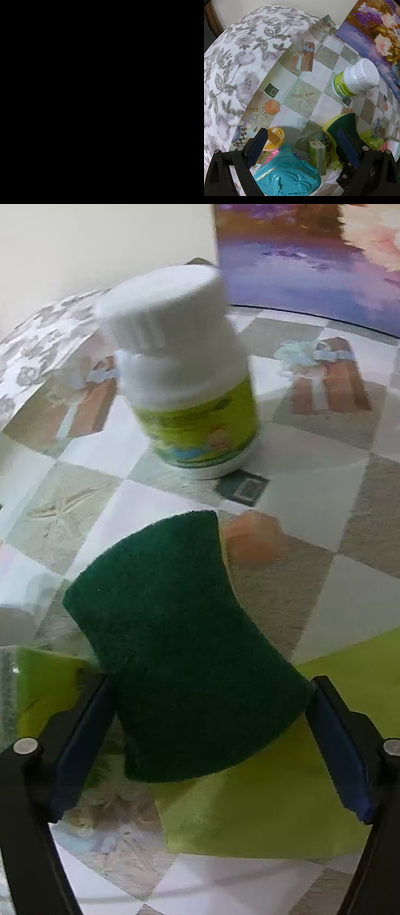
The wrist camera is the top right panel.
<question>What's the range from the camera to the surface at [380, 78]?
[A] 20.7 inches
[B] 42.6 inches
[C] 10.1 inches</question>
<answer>C</answer>
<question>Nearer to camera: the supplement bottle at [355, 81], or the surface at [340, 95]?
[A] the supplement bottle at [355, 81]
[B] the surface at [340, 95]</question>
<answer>A</answer>
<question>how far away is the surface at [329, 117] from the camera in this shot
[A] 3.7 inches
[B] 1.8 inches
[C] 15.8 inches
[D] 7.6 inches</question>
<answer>D</answer>
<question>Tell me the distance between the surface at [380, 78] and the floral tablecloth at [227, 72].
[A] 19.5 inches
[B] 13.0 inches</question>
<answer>A</answer>
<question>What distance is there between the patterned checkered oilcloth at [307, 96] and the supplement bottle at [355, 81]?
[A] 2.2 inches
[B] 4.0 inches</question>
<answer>B</answer>
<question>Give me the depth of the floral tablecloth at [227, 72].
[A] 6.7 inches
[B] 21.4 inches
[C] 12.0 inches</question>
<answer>A</answer>
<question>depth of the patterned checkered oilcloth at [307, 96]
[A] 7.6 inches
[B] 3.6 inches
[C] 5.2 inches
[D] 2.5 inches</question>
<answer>A</answer>
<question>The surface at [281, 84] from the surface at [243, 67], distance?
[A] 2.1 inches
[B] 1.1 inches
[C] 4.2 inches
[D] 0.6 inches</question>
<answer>C</answer>
